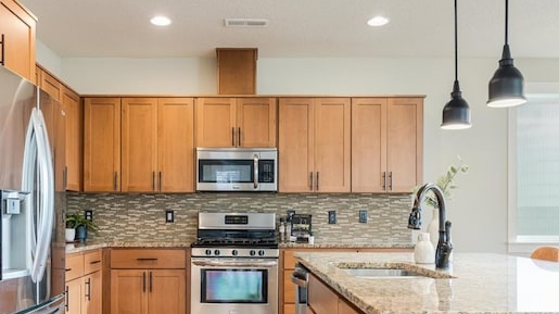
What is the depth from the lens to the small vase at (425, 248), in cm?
212.5
